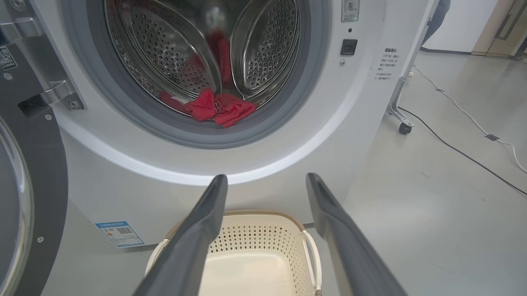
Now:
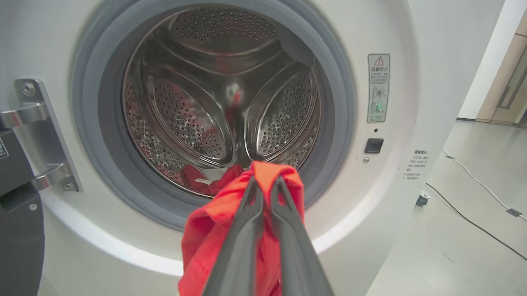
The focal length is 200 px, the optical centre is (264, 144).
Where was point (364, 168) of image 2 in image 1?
[340, 71]
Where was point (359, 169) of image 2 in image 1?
[336, 73]
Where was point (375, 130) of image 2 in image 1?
[349, 29]
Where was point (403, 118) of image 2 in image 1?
[374, 15]
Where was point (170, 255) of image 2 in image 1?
[175, 167]
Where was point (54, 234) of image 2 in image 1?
[69, 150]
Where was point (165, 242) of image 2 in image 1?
[169, 154]
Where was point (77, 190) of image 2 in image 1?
[82, 107]
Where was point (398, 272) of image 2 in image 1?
[379, 186]
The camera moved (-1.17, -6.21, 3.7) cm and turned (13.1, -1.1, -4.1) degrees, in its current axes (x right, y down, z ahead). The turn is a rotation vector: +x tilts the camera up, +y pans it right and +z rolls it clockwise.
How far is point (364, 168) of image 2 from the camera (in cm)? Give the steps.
In image 1: (340, 71)
Lens distortion: small
Without the rotation = (340, 71) rotated by (-13.1, 1.1, 4.1) degrees = (344, 125)
Disparity in y = 125 - 168 = -43 px
Pixels from centre = 125 - 144 = -19 px
Depth = (focal length * move down - pixels from centre * move ahead) / disparity = (200 * (-6.21) - (-19) * 3.7) / (-43) = (-1242 - (-70.3)) / (-43) = -1171.7 / (-43) = 27.2 cm
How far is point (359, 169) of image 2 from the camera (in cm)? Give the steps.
In image 1: (336, 73)
Lens distortion: small
Without the rotation = (336, 73) rotated by (-13.1, 1.1, 4.1) degrees = (340, 126)
Disparity in y = 126 - 169 = -43 px
Pixels from centre = 126 - 144 = -18 px
Depth = (focal length * move down - pixels from centre * move ahead) / disparity = (200 * (-6.21) - (-18) * 3.7) / (-43) = (-1242 - (-66.6)) / (-43) = -1175.4 / (-43) = 27.3 cm
